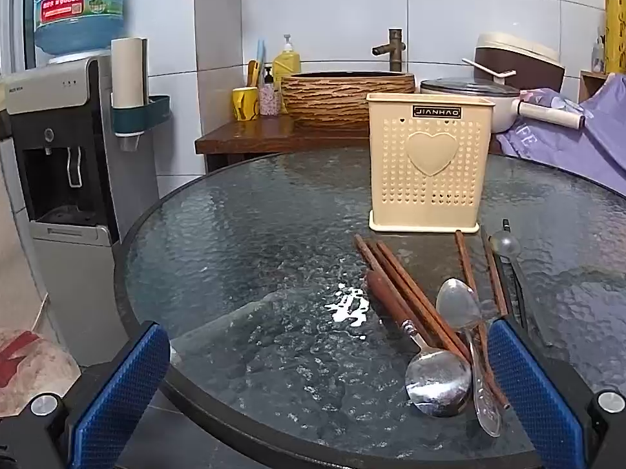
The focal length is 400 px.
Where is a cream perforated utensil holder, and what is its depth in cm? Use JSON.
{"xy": [428, 141], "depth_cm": 41.7}
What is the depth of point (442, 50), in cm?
128.2
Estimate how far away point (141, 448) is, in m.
0.863
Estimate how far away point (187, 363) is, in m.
0.265
